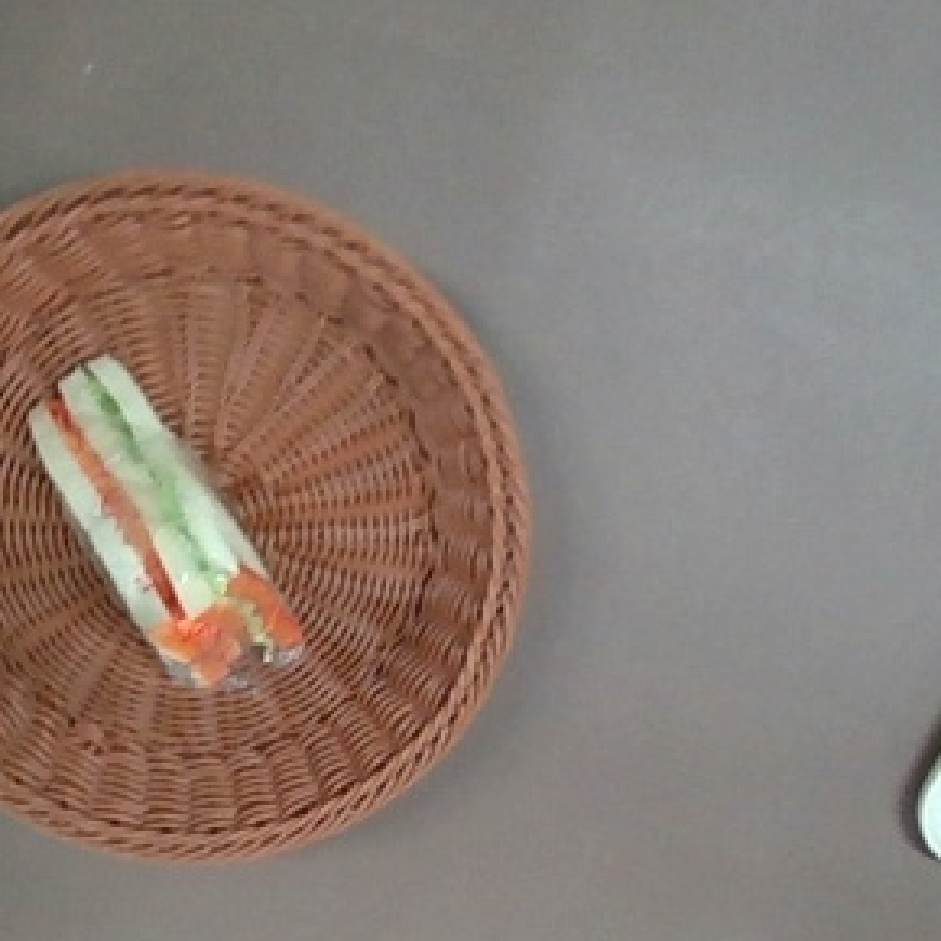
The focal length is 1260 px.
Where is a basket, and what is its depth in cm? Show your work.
Position in the image: (335, 394)
Opposite edges: (28, 819), (330, 216)
Span in the image = sqrt((330 - 28)**2 + (819 - 216)**2) = 674 px
Real span ~ 28.9 cm
Distance from the camera = focal length * real span / span in the image = 1260 * 28.9 / 674 = 54.0 cm
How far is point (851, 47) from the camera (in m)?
0.528
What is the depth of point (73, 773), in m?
0.576
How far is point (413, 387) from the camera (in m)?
0.542
